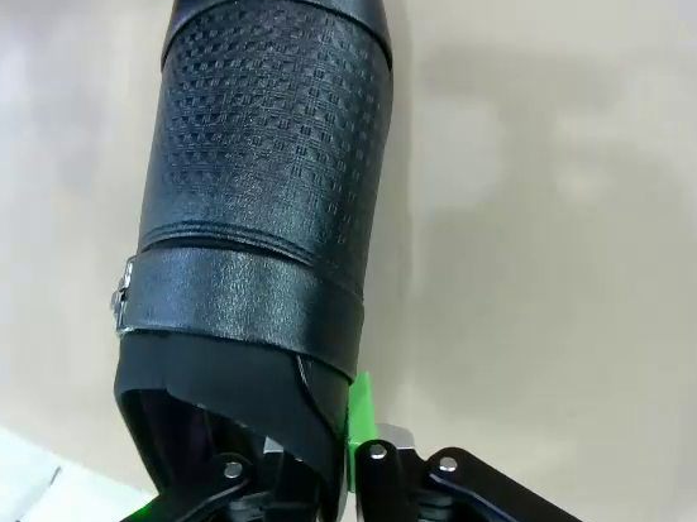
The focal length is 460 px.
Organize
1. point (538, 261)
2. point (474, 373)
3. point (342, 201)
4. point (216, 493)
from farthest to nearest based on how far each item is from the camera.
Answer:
point (474, 373), point (538, 261), point (342, 201), point (216, 493)

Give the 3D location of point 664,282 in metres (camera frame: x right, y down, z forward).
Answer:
(0.130, 0.008, 0.158)

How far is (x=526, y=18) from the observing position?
0.14 m

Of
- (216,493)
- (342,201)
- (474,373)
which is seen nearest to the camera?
(216,493)

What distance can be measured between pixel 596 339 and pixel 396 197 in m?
0.10

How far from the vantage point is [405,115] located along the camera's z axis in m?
0.17

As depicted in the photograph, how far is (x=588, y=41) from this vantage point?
0.14m

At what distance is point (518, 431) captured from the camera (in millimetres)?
197

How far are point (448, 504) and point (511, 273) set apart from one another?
0.10m

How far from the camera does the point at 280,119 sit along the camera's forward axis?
10.4 centimetres

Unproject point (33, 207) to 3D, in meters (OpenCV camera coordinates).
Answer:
(-0.187, -0.033, 0.228)

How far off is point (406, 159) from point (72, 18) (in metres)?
0.18

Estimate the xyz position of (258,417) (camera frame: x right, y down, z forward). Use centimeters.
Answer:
(-1.9, 3.3, 9.3)

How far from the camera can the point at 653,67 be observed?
13.4 centimetres

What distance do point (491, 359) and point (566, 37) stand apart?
5.26 inches

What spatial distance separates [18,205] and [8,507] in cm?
42.2

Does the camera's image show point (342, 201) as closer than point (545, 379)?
Yes

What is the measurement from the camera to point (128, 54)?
0.599 ft

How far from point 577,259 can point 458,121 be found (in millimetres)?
71

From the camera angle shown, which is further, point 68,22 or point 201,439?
point 68,22

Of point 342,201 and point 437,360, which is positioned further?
point 437,360

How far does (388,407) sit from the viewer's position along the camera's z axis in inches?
8.23

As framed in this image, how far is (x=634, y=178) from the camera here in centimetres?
14.9
